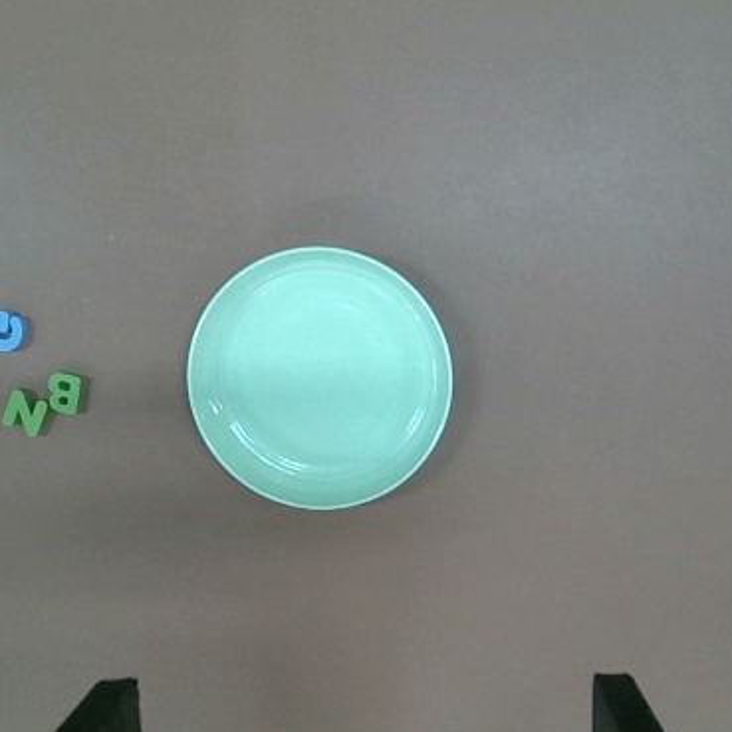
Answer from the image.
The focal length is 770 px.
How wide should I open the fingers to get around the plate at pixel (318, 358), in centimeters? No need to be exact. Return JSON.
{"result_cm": 20}
